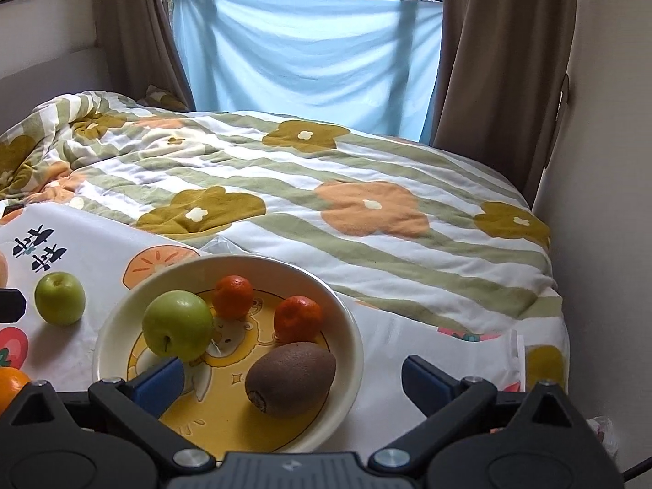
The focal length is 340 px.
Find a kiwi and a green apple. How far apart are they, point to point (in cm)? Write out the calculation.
Kiwi: pixel (289, 380), depth ≈ 21.4 cm
Green apple: pixel (177, 324), depth ≈ 23.2 cm
Offset in the image plane ≈ 8.6 cm
Depth offset = 23.2 - 21.4 = 1.8 cm
Total distance = √(offset in the image plane² + depth offset²) = √(8.6² + 1.8²) = 8.8 cm
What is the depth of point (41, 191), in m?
0.904
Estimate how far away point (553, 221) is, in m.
0.912
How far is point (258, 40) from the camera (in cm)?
131.5
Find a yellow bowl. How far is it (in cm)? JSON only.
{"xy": [216, 415], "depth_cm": 22.7}
